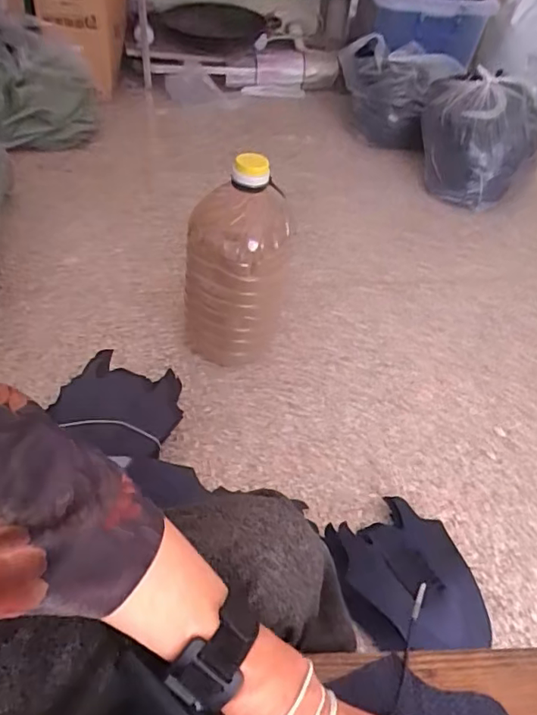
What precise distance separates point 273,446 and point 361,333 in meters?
0.346

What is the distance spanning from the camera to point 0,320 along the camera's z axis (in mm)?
1098

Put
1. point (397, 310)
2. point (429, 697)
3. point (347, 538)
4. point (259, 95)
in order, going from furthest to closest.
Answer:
point (259, 95), point (397, 310), point (347, 538), point (429, 697)

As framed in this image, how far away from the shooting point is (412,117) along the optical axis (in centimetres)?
146.6

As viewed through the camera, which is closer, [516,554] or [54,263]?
[516,554]

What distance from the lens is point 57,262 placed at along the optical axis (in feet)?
3.990

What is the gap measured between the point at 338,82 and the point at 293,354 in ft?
3.097

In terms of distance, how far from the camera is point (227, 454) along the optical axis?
3.074ft

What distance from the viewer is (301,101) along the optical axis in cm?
156.4

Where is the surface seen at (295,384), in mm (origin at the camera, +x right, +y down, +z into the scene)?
(51, 53, 1051)

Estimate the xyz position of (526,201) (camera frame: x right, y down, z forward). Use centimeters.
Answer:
(69.0, -41.6, 146.3)

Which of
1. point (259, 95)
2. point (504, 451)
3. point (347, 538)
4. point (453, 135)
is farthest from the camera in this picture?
point (259, 95)

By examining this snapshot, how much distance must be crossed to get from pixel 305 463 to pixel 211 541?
23.10 inches

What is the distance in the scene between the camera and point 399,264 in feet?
4.278

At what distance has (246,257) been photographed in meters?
0.859

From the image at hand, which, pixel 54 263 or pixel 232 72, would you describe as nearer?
pixel 54 263

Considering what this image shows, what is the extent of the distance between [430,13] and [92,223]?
1035 mm

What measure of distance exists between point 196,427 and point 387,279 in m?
0.586

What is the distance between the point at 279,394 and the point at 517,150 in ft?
2.979

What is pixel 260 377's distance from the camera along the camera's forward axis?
105.9cm

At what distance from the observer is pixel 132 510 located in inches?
11.44

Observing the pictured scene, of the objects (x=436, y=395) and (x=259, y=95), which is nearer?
(x=436, y=395)

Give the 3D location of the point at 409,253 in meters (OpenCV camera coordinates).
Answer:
(0.344, -0.254, 1.328)
